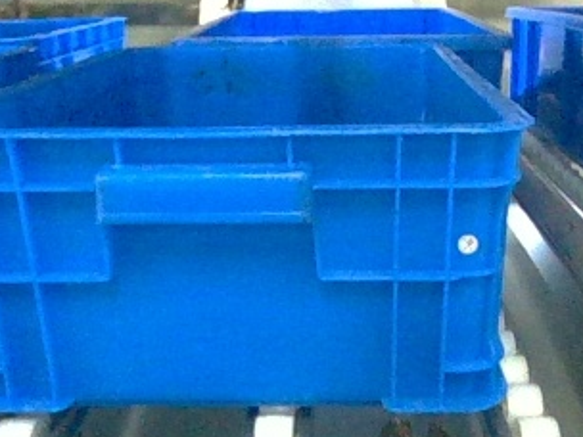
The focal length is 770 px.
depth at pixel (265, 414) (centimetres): 43.6
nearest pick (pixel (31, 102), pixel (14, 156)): pixel (14, 156)
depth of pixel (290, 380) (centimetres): 42.3
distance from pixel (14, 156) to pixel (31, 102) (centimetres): 16.4
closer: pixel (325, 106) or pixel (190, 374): pixel (190, 374)
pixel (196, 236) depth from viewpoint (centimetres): 39.4
